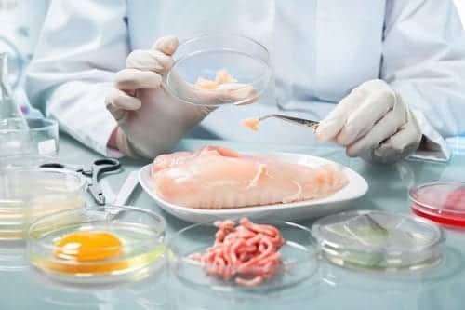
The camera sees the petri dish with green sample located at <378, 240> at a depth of 0.782 meters.
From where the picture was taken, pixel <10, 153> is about 1.026 meters away.
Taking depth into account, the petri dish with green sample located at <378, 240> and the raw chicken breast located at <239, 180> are 0.127 meters apart.
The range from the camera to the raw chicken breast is 0.842 meters.
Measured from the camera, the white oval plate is 0.815 meters away.
